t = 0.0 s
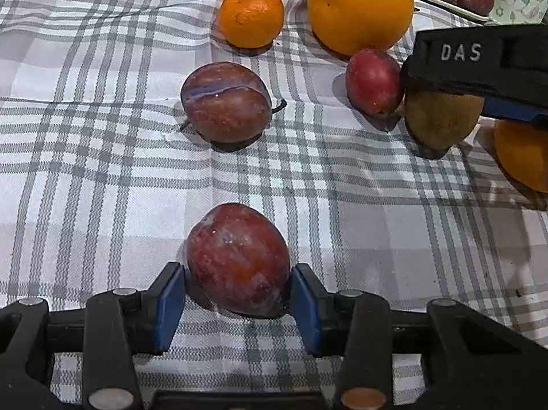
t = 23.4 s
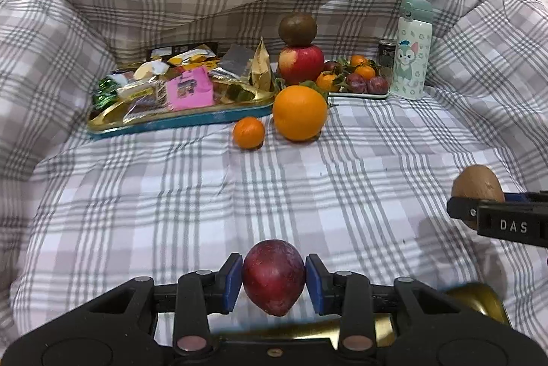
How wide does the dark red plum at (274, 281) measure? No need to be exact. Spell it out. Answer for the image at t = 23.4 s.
Four centimetres.
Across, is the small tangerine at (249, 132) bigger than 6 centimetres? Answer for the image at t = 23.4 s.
No.
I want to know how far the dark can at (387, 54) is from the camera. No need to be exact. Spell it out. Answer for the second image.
Forty-six centimetres.
